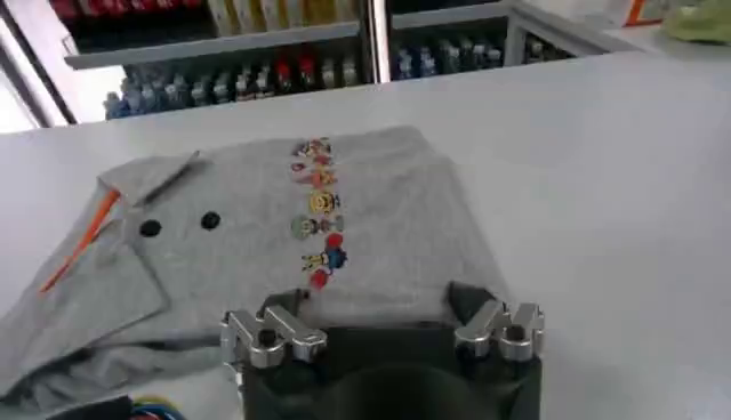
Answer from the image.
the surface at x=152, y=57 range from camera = 112.9cm.
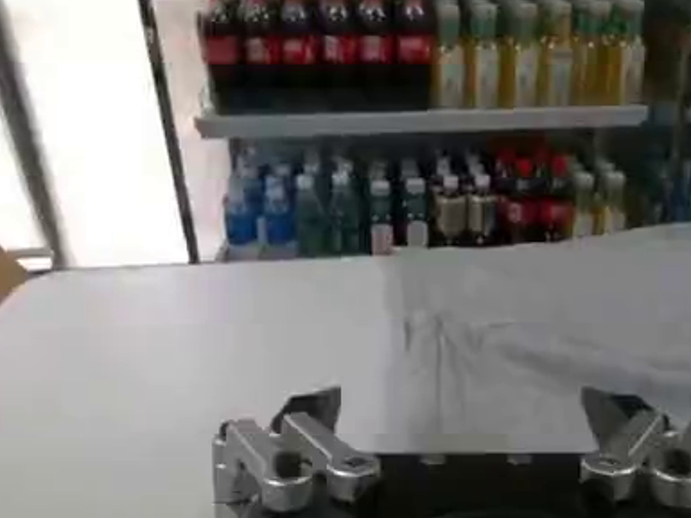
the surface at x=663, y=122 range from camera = 108.4cm.
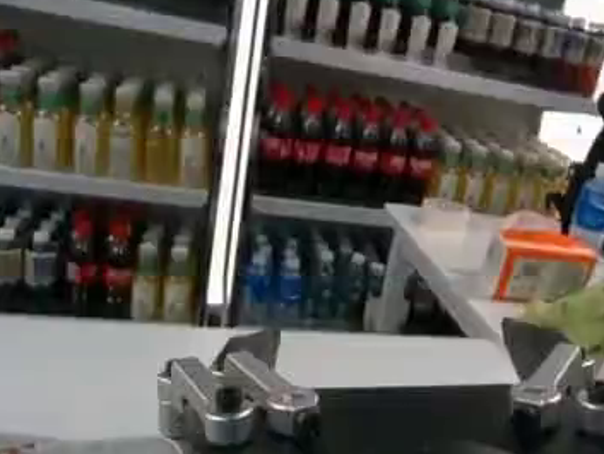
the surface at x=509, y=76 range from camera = 139.1cm.
